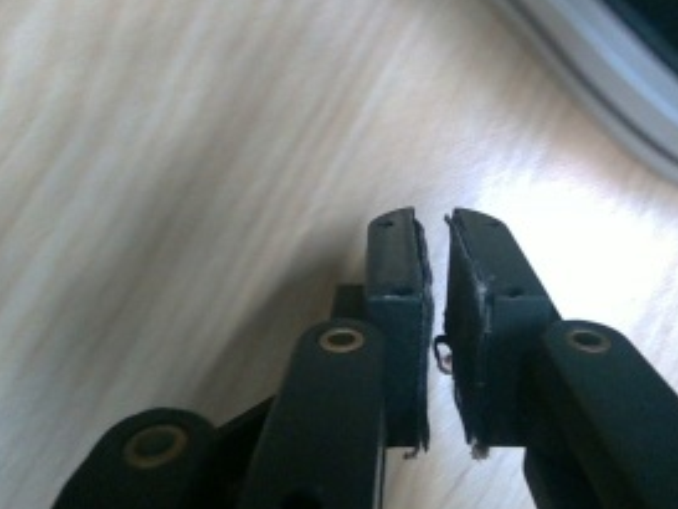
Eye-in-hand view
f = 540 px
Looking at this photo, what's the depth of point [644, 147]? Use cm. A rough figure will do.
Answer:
12 cm.
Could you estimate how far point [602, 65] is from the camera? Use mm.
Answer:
110 mm.
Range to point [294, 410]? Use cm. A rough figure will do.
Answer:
6 cm.
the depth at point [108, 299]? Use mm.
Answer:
122 mm.
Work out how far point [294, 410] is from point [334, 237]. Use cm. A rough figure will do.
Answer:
7 cm.
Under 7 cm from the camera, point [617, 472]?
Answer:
Yep.
